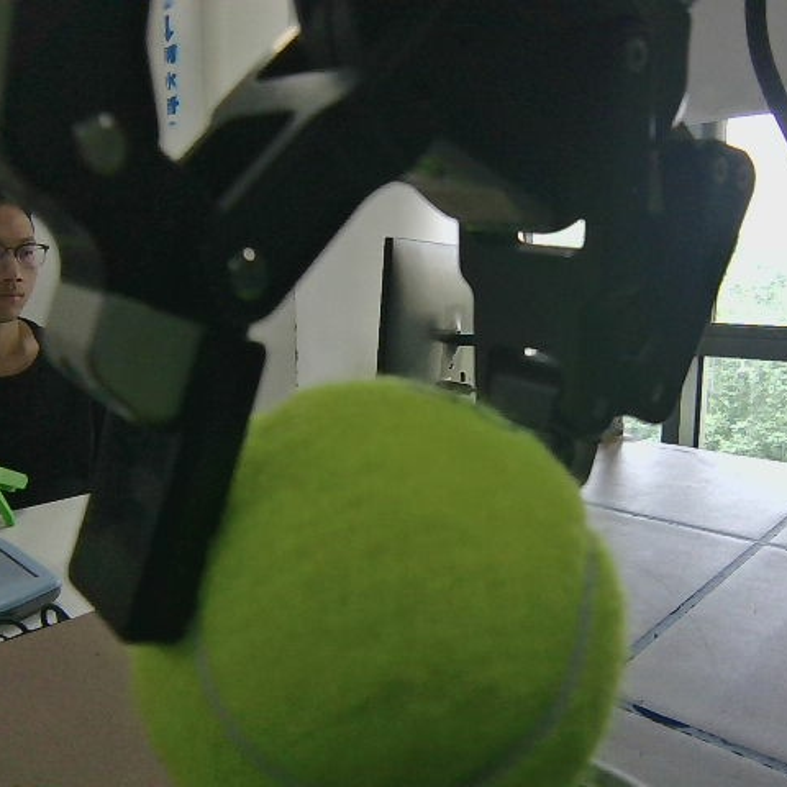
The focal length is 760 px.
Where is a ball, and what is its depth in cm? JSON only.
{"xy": [405, 623], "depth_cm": 11.5}
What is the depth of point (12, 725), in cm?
51.6
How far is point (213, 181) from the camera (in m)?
0.12
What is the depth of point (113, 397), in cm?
10.8
